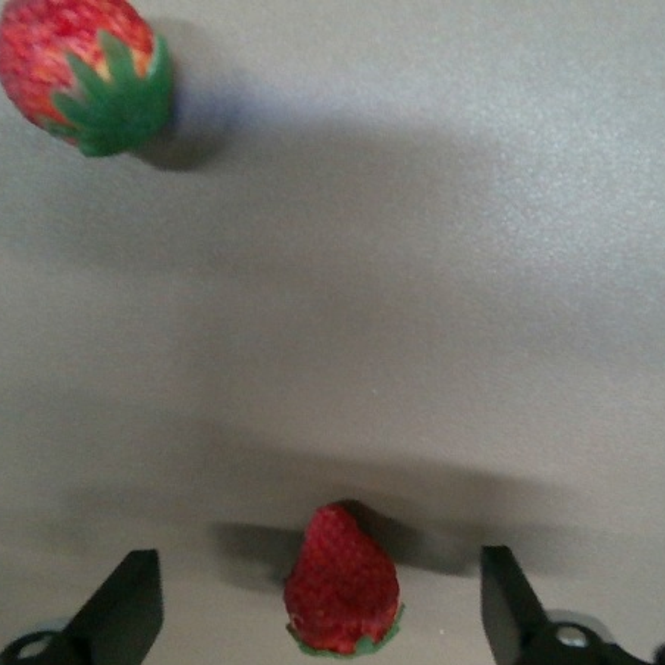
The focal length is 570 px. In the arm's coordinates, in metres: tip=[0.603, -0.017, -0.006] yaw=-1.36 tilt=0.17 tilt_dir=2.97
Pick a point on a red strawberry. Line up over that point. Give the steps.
Red strawberry: at (342, 589)
Spot straight below the gripper: (322, 562)
Gap right in the picture: about 0.008 m
Gap up in the picture: about 0.007 m, after correcting for the viewing angle (in raw pixels, the point is below the landing spot)
Picture right, in the arm's axes = (cos(yaw), sin(yaw)) = (cos(-1.36), sin(-1.36)) = (0.209, -0.978)
Picture up, in the arm's axes = (-sin(yaw), cos(yaw)) = (0.978, 0.209)
Move = gap right * picture right + gap up * picture up = 0.008 * (0.209, -0.978) + 0.007 * (0.978, 0.209) = (0.009, -0.006) m
Goal = tip + move = (0.603, -0.017) + (0.009, -0.006) = (0.612, -0.023) m
Distance to move = sqrt(0.009^2 + (-0.006)^2) = 0.011 m
Lined up already (within 0.02 m)? 0.011 < 0.02, so yes
